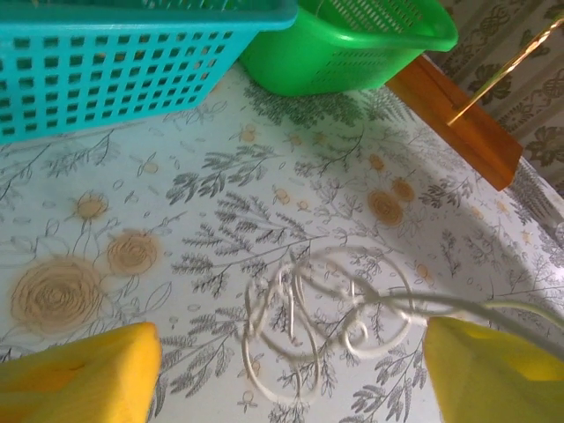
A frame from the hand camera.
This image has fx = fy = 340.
Gripper tips nearest to the green basket located at 344,44 or the teal basket located at 86,63? -> teal basket
